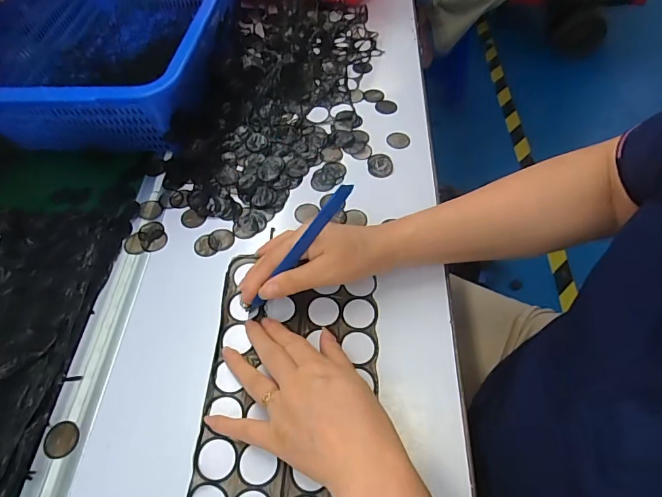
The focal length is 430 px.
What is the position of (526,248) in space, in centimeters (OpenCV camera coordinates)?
(17.5, 0.0, 40.6)

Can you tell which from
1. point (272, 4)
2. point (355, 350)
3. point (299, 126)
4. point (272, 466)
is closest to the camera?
point (272, 466)

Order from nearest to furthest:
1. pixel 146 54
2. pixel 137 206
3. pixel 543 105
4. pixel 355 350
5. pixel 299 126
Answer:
pixel 355 350
pixel 137 206
pixel 299 126
pixel 146 54
pixel 543 105

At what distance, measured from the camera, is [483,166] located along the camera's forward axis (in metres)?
1.55

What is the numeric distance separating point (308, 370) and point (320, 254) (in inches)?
3.75

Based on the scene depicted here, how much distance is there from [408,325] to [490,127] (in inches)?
54.80

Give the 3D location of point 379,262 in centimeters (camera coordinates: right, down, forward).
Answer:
(4.1, 1.2, 38.1)

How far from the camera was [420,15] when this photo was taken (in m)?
1.46

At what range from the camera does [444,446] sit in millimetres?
340

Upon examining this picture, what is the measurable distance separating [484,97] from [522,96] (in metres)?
0.14

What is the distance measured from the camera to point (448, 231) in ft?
1.27

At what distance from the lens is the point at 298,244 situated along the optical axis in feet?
1.18

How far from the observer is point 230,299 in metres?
0.41

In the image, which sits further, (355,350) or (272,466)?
(355,350)

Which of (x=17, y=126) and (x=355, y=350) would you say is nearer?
(x=355, y=350)

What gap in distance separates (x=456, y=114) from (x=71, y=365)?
1549mm

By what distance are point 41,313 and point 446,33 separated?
1.38m

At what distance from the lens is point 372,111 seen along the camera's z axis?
1.864 feet

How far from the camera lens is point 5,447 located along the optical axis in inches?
12.89

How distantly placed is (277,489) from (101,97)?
38.2 centimetres

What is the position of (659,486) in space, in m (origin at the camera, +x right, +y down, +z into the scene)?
(0.134, 0.098, 0.189)

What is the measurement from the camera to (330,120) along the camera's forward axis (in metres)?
0.56

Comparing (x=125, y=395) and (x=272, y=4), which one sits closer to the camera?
(x=125, y=395)
